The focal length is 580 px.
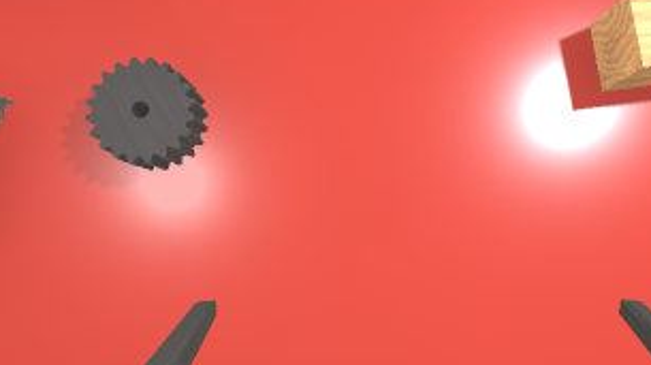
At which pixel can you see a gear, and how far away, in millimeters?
(163,122), 232 millimeters

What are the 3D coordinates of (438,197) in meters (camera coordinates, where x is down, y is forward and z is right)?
(0.006, 0.248, 0.050)

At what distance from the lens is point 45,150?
0.842 feet

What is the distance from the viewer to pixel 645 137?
0.247 meters

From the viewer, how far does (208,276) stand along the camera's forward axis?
0.814ft

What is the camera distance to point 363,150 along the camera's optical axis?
0.824 ft

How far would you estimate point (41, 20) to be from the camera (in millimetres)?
263

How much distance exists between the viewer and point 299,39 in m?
0.258

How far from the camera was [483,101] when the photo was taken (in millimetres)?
252

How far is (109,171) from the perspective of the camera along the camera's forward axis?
25.5 centimetres
